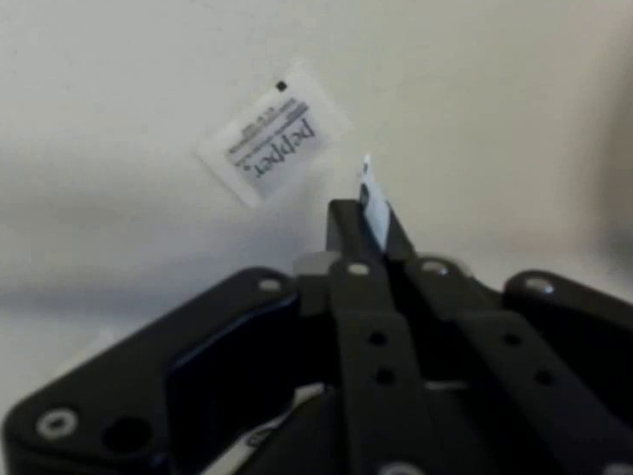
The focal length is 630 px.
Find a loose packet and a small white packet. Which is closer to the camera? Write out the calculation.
Loose packet: at (275, 141), depth ≈ 18.4 cm
Small white packet: at (375, 205), depth ≈ 16.0 cm
Comparison: 16.0 < 18.4
Answer: small white packet
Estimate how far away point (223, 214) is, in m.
0.192
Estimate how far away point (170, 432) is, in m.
0.094
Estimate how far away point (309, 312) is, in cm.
12.2
